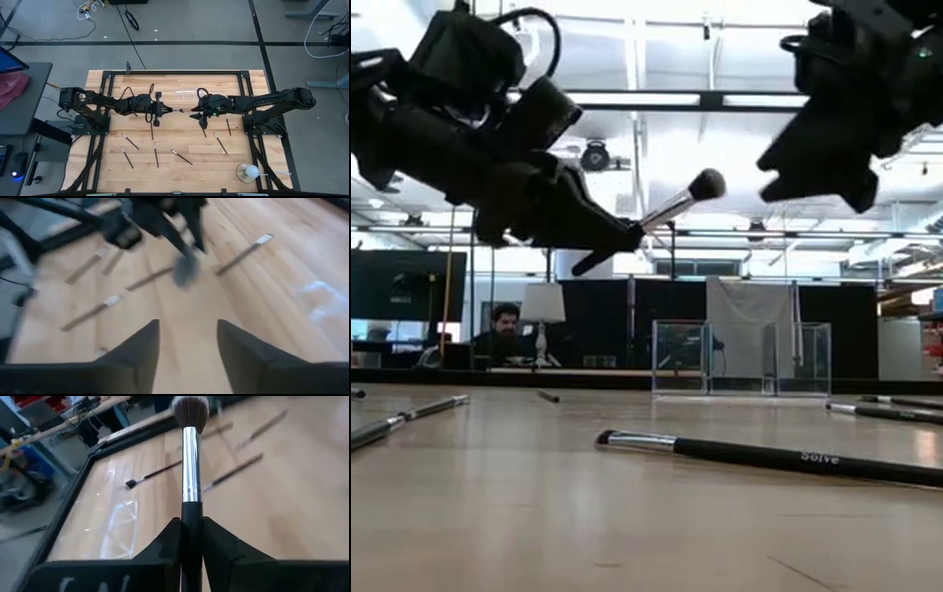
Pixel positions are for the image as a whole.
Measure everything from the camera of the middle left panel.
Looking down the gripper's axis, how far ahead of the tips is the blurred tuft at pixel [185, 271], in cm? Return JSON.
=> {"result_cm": 25.7}
